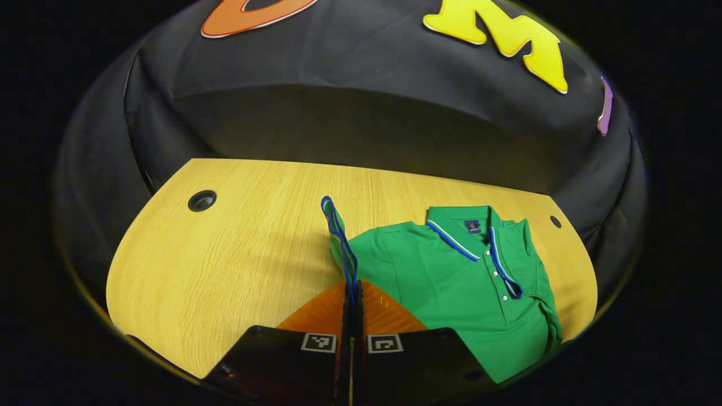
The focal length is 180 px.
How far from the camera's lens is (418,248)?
216mm

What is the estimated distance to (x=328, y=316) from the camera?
0.248 feet

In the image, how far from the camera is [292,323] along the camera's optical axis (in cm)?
6.7

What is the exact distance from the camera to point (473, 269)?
7.84 inches

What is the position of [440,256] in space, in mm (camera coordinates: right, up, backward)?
(108, -78, -212)

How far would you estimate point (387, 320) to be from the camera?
72 mm

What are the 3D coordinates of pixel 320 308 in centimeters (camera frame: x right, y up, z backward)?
(-2.2, -6.8, -8.6)

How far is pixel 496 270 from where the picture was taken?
19.4 cm

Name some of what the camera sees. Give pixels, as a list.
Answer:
- table (225, 259)

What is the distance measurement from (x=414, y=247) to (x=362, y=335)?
0.559 ft

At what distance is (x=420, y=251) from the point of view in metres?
0.21

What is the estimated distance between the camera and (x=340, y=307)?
0.09 m
